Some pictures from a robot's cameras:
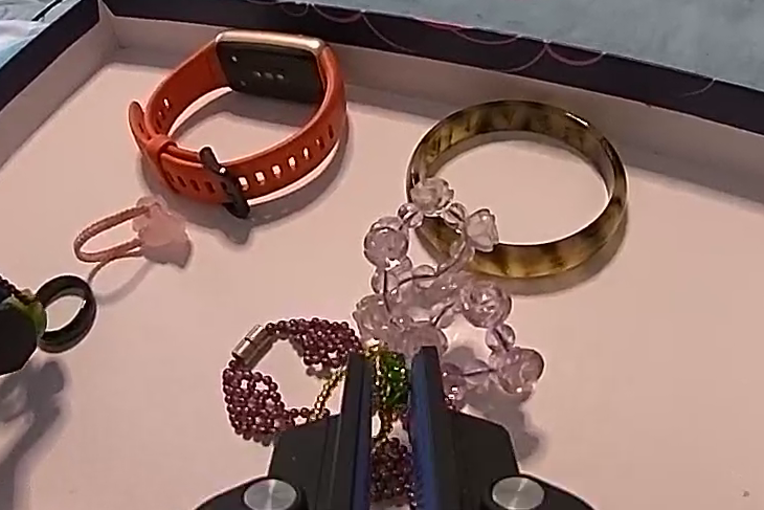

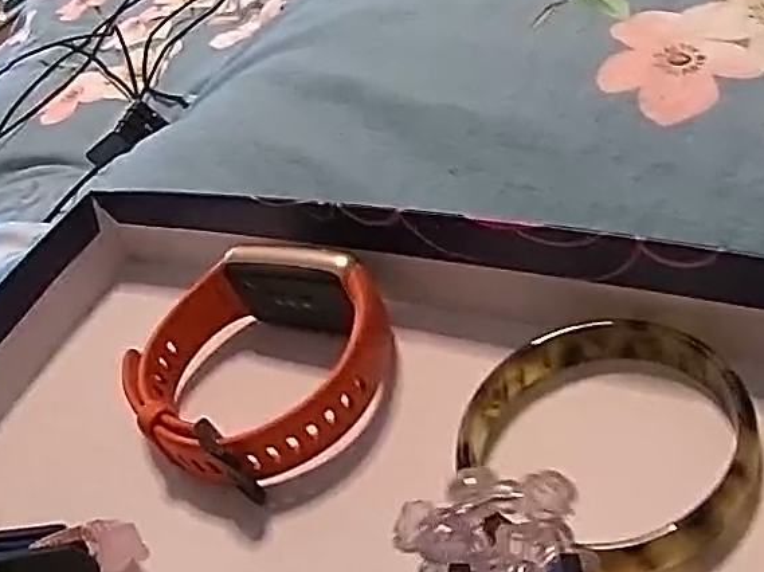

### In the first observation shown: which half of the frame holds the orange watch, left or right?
left

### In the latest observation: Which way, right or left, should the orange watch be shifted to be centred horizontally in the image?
right

